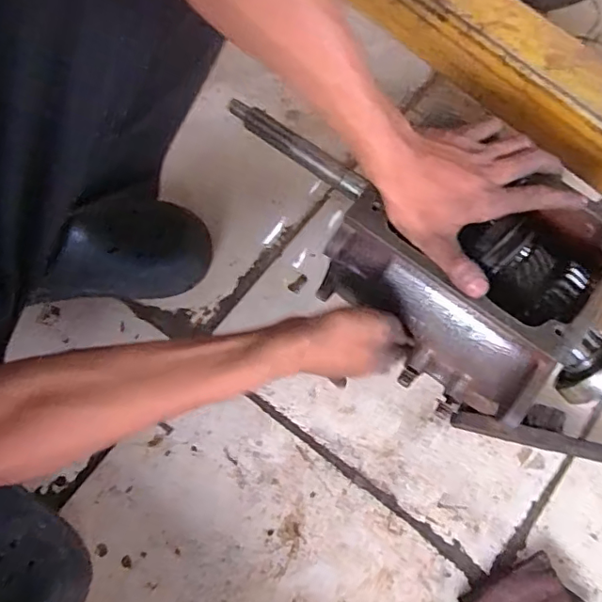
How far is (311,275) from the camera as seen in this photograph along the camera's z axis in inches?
26.05

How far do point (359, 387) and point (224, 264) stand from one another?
0.730ft

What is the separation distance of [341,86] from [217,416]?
37.1 cm

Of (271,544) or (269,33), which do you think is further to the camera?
(271,544)

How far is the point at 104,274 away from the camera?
596 mm

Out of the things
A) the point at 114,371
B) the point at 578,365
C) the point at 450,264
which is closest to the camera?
the point at 114,371

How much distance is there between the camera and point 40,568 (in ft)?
1.56

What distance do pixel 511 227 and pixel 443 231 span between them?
0.300 ft

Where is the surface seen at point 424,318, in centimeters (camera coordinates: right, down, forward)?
(10.4, 1.7, 46.0)

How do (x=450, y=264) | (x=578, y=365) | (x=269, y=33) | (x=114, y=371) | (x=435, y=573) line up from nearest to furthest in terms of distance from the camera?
(x=269, y=33) < (x=114, y=371) < (x=450, y=264) < (x=578, y=365) < (x=435, y=573)

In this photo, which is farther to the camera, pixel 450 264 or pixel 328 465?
pixel 328 465

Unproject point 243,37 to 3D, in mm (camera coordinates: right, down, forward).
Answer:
(-36, -161, 344)

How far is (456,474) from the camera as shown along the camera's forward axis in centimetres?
57.9

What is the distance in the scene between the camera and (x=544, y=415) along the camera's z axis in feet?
1.89

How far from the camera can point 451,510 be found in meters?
0.56

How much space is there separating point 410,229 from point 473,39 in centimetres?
27.9

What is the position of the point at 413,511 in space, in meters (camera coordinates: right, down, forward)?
(0.119, 0.225, 0.561)

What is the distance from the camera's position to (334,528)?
1.809ft

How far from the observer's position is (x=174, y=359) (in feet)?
1.26

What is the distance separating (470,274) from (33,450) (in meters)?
0.33

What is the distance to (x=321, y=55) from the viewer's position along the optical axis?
0.35 meters

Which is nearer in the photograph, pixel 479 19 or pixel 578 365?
pixel 578 365

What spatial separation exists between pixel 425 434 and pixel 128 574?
0.35 meters
